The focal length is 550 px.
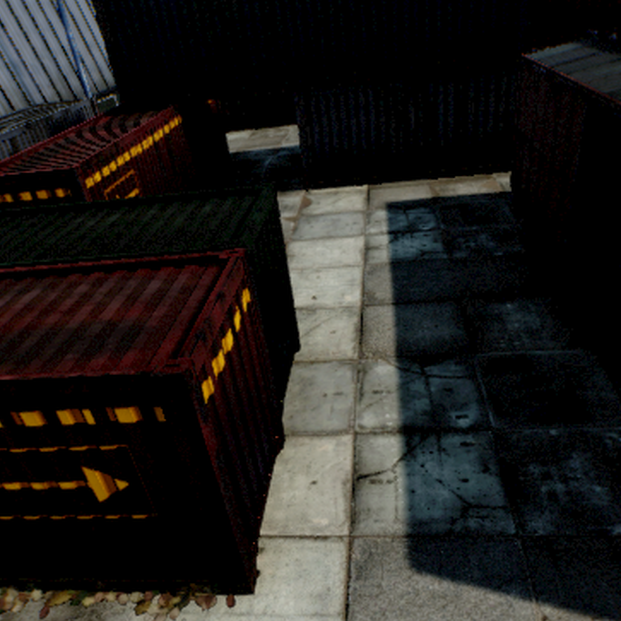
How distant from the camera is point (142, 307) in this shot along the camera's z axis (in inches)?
229

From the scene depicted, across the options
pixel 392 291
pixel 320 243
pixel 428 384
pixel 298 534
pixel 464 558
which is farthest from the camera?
pixel 320 243

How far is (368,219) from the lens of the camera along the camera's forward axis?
1589 cm

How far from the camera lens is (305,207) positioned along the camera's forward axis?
1752 cm

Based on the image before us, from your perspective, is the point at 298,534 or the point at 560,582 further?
the point at 298,534

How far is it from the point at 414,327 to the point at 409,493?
420cm

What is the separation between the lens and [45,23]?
31541mm

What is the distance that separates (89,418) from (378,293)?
7.96 metres

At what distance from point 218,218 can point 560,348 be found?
5983 mm

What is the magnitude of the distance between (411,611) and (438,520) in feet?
4.14

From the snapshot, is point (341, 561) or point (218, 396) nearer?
point (218, 396)

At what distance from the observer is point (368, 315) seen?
36.2 feet

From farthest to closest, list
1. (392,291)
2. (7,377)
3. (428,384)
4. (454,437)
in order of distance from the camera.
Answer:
(392,291), (428,384), (454,437), (7,377)

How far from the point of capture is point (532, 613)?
5154 millimetres

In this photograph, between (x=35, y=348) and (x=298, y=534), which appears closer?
(x=35, y=348)

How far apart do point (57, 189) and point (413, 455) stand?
30.8ft

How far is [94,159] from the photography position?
42.1 feet

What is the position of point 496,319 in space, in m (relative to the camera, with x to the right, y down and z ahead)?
(3.51, 0.21, 10.29)

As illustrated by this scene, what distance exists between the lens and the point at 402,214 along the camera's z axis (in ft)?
52.2

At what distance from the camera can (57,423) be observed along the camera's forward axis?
4.83 meters

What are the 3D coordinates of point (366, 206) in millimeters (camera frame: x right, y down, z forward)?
(1710, -3007, 16938)

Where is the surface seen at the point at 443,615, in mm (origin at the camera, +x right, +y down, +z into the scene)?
(1383, 3148, 5255)

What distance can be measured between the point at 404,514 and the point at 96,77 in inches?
1399
